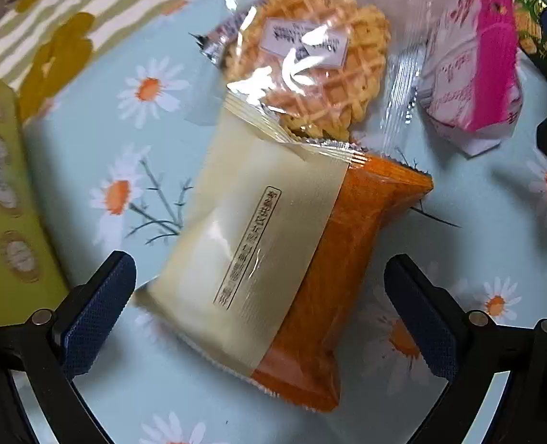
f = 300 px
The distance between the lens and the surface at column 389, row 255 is 14cm.
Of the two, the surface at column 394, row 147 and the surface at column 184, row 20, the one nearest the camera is the surface at column 394, row 147.
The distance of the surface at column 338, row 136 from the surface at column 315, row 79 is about 3cm.
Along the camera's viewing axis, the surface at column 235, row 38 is 14cm out.
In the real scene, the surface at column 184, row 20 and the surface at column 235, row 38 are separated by 8cm, point to point.
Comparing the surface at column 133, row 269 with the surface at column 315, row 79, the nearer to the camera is the surface at column 133, row 269.
